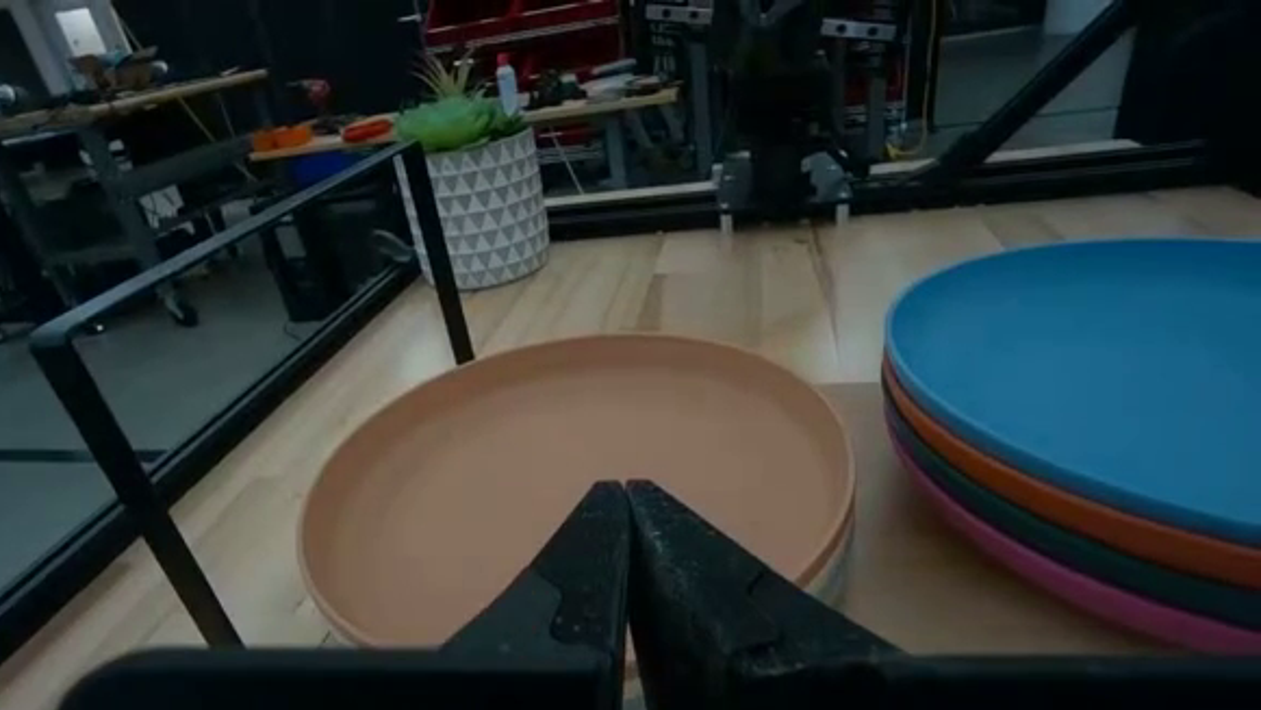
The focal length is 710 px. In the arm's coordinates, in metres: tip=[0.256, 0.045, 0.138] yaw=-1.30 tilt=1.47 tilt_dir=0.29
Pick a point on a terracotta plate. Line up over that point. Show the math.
Terracotta plate: pixel (448, 489)
Where the gripper would land: below the picture
Offset right in the picture: about -0.074 m
Offset up in the picture: about 0.150 m
Picture right, in the arm's axes = (cos(yaw), sin(yaw)) = (cos(-1.30), sin(-1.30)) = (0.267, -0.964)
Picture up, in the arm's axes = (-sin(yaw), cos(yaw)) = (0.964, 0.267)
Move = offset right * picture right + offset up * picture up = -0.074 * (0.267, -0.964) + 0.150 * (0.964, 0.267) = (0.125, 0.111) m
Goal = tip + move = (0.256, 0.045) + (0.125, 0.111) = (0.381, 0.156) m
Distance to move = sqrt(0.125^2 + 0.111^2) = 0.167 m
Already lined up (within 0.02 m)? 0.167 >= 0.02, so no
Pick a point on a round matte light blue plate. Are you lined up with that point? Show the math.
Round matte light blue plate: pixel (1075, 348)
Where the gripper would land: below the picture
Offset right in the picture: about 0.190 m
Offset up in the picture: about 0.181 m
Picture right, in the arm's axes = (cos(yaw), sin(yaw)) = (cos(-1.30), sin(-1.30)) = (0.267, -0.964)
Picture up, in the arm's axes = (-sin(yaw), cos(yaw)) = (0.964, 0.267)
Move = offset right * picture right + offset up * picture up = 0.190 * (0.267, -0.964) + 0.181 * (0.964, 0.267) = (0.225, -0.135) m
Goal = tip + move = (0.256, 0.045) + (0.225, -0.135) = (0.481, -0.090) m
Distance to move = sqrt(0.225^2 + (-0.135)^2) = 0.262 m
Lined up (within 0.02 m)? 0.262 >= 0.02, so no
